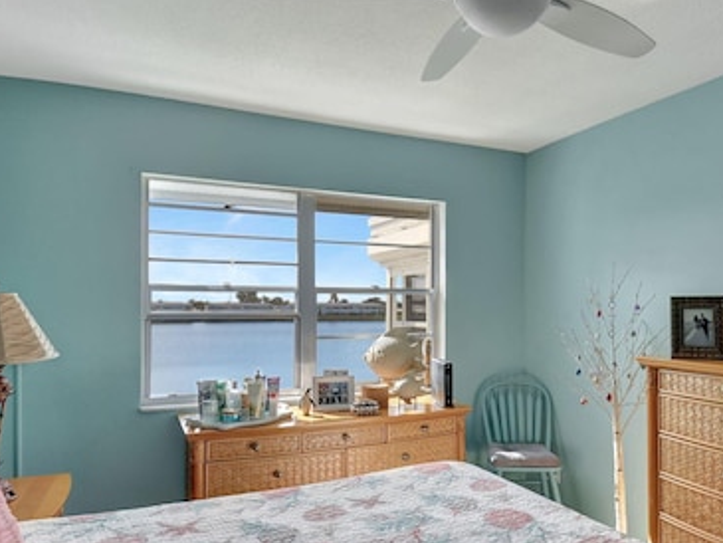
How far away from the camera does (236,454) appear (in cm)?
296

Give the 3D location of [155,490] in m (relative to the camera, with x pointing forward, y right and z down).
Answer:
(3.18, -1.13, 1.22)

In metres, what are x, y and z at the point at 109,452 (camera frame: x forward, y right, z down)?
(3.13, -1.34, 0.99)

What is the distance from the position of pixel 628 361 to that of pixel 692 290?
0.62 m

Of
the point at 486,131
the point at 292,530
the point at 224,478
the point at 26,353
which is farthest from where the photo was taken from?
the point at 486,131

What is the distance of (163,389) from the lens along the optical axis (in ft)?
11.1

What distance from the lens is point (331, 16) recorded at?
7.57 feet

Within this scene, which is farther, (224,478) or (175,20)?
(224,478)

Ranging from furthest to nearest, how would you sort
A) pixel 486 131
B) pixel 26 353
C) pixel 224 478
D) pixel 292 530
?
pixel 486 131
pixel 224 478
pixel 26 353
pixel 292 530

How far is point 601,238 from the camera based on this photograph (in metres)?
3.43

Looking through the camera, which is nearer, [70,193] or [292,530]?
[292,530]

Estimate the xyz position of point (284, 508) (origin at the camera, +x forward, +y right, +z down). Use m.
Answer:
(1.97, -0.26, 0.84)

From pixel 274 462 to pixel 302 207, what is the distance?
1599 mm

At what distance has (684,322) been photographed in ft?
7.97

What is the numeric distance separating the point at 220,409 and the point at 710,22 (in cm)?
292

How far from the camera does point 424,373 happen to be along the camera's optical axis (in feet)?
12.5

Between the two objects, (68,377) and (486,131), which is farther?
(486,131)

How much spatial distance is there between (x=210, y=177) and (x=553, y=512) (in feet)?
8.46

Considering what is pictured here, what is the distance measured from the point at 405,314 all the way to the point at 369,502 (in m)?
2.11

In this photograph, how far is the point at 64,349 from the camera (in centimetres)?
311

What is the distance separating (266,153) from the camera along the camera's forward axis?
3.52 meters

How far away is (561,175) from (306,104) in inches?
70.4

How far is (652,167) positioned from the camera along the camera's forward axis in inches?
121
